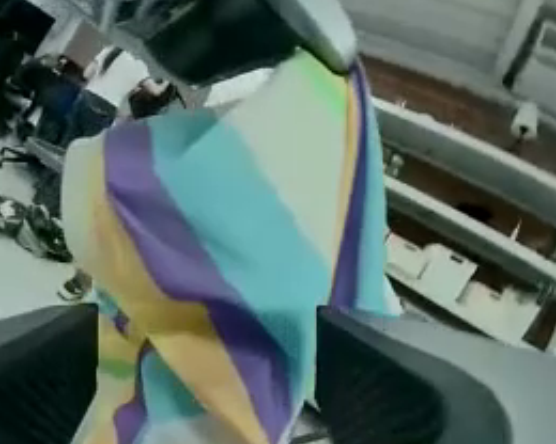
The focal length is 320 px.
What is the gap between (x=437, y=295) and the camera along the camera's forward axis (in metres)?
1.746

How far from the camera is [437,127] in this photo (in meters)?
1.851

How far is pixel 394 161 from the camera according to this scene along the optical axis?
1.922 meters

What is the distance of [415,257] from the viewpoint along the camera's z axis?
1775mm

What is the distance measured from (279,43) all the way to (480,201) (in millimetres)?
2579

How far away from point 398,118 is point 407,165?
22.55 inches

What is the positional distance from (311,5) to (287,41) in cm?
2.4

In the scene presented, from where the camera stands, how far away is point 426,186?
2.405 metres

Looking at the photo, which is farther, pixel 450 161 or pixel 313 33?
pixel 450 161

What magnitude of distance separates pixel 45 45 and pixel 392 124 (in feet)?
16.701

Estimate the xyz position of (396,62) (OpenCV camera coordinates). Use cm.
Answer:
(105.7, -128.7, 253.4)

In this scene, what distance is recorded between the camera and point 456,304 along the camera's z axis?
171.7cm

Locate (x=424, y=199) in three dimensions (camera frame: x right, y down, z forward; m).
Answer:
(0.825, -0.104, 1.827)

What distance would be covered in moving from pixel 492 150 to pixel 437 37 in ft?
4.468

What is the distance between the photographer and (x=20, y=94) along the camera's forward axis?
250.9 centimetres

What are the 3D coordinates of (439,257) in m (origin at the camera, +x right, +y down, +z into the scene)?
(0.868, 0.207, 1.760)

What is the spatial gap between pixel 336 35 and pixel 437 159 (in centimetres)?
246.8

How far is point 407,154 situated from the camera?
2.464 meters

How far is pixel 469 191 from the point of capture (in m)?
2.309
